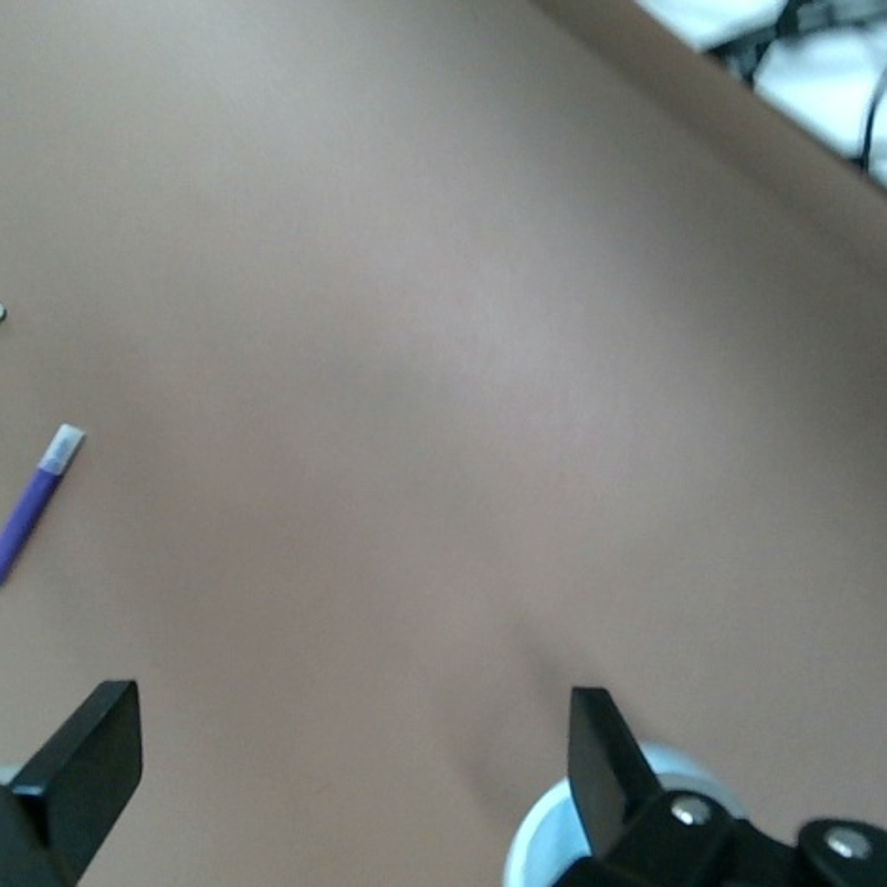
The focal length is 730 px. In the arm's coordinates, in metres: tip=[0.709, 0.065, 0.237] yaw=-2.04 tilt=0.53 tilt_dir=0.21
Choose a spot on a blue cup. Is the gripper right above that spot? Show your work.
Blue cup: pixel (542, 846)
Going straight down, the gripper lands at: (546, 671)
Error right in the image ≈ 0.011 m
Error up in the image ≈ -0.061 m
Image right, in the arm's axes = (cos(yaw), sin(yaw)) = (cos(-2.04), sin(-2.04)) = (-0.452, -0.892)
Image up, in the arm's axes = (-sin(yaw), cos(yaw)) = (0.892, -0.452)
Move = error right × image right + error up × image up = 0.011 × (-0.452, -0.892) + (-0.061) × (0.892, -0.452) = (-0.059, 0.018) m
New position = tip + move = (0.709, 0.065) + (-0.059, 0.018) = (0.650, 0.083) m
Distance to move = √((-0.059)² + 0.018²) = 0.062 m
Lined up (within 0.02 m)? 0.062 ≥ 0.02, so no
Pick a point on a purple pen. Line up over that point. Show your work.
Purple pen: pixel (25, 512)
Going straight down, the gripper lands at: (546, 671)
Error right in the image ≈ -0.360 m
Error up in the image ≈ 0.111 m
Image right, in the arm's axes = (cos(yaw), sin(yaw)) = (cos(-2.04), sin(-2.04)) = (-0.452, -0.892)
Image up, in the arm's axes = (-sin(yaw), cos(yaw)) = (0.892, -0.452)
Move = error right × image right + error up × image up = -0.360 × (-0.452, -0.892) + 0.111 × (0.892, -0.452) = (0.262, 0.271) m
New position = tip + move = (0.709, 0.065) + (0.262, 0.271) = (0.971, 0.336) m
Distance to move = √(0.262² + 0.271²) = 0.377 m
Lined up before moving (within 0.02 m)? 0.377 ≥ 0.02, so no
